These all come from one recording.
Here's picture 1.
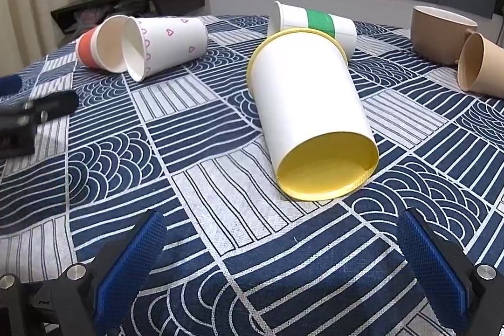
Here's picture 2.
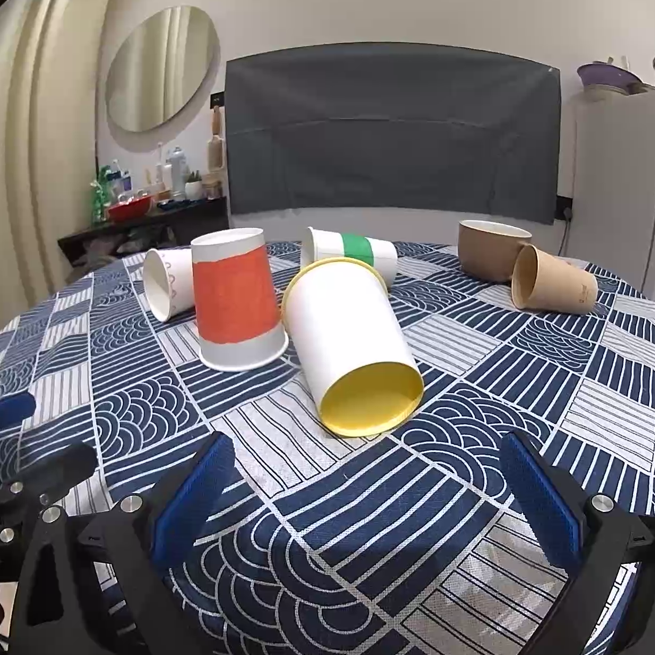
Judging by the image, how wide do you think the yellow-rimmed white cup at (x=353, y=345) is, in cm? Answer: approximately 5.5 cm
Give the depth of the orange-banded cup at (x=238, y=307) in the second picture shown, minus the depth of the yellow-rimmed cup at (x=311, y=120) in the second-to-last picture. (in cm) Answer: 7.8 cm
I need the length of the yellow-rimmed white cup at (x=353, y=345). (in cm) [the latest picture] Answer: approximately 11.1 cm
